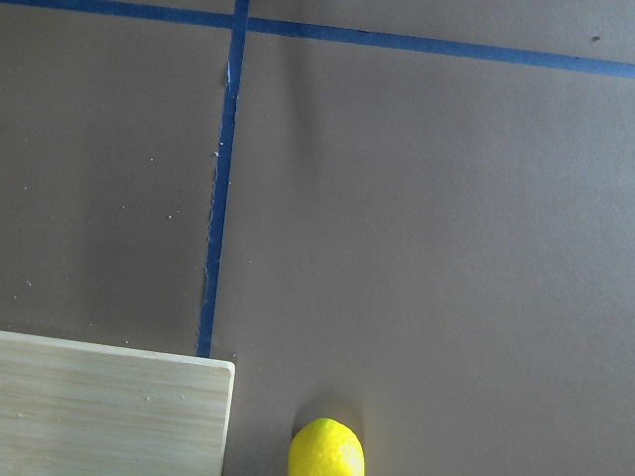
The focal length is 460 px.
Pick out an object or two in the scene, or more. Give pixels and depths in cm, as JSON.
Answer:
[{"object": "lemon", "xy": [324, 451], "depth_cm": 29.4}]

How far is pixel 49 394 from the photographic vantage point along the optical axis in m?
0.316

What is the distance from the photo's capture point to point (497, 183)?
1.104ft

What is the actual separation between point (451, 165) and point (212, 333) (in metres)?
0.213

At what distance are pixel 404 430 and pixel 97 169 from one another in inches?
11.52

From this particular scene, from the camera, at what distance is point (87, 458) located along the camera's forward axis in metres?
0.318

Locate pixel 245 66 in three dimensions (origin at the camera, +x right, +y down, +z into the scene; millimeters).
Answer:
(-53, -123, 332)

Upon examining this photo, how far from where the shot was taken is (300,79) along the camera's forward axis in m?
0.333

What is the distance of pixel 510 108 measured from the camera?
0.336m

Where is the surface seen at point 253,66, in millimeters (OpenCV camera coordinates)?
(-47, -123, 332)

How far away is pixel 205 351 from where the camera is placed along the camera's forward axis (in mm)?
332

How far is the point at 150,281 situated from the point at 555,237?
297 millimetres

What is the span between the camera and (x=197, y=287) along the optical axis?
332 mm

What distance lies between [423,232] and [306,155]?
0.102 metres

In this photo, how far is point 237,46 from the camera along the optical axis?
0.332 m
